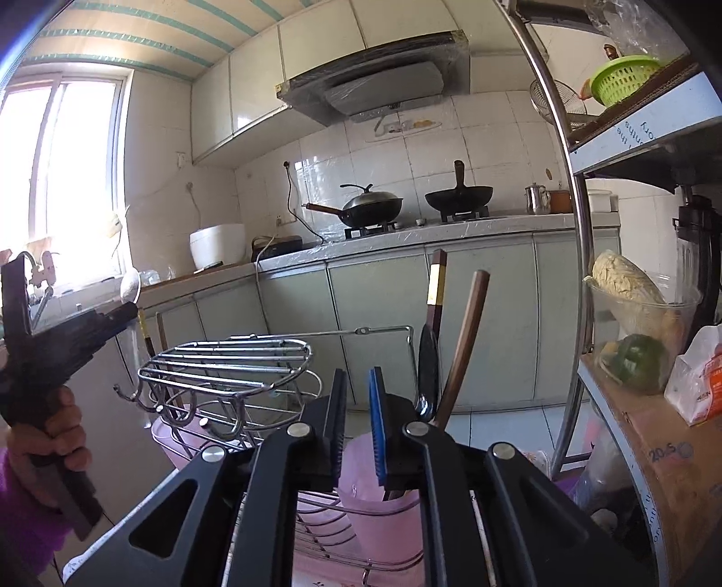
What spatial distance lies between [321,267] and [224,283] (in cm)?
40.4

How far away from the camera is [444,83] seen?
1.064 meters

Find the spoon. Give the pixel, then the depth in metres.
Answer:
(130,284), 0.219 metres

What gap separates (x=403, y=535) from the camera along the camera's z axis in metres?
0.140

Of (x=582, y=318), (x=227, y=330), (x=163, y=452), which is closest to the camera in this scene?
(x=582, y=318)

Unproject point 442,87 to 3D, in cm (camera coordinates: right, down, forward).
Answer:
(43.2, -113.1, 105.8)

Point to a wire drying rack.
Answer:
(235, 366)

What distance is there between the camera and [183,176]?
1.325 metres

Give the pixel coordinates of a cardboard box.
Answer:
(654, 451)

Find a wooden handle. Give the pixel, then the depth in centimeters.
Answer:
(465, 347), 11.0 centimeters

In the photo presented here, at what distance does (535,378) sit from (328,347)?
866 millimetres

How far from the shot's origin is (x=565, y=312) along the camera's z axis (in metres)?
0.793

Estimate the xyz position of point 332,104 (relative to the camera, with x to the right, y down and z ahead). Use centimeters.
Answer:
(-13.9, -106.9, 118.7)

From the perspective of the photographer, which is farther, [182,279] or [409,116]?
[409,116]

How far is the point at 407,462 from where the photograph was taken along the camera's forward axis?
0.240 feet

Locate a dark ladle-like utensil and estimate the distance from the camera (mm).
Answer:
(428, 361), 131 mm

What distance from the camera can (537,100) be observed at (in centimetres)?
36.7

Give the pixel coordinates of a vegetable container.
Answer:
[640,334]

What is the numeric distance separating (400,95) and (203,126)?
1207 mm

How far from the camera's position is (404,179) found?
1.387 meters

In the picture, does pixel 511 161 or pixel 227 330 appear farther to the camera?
pixel 511 161

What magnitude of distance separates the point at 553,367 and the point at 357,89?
150.9cm

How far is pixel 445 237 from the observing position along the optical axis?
88.3cm
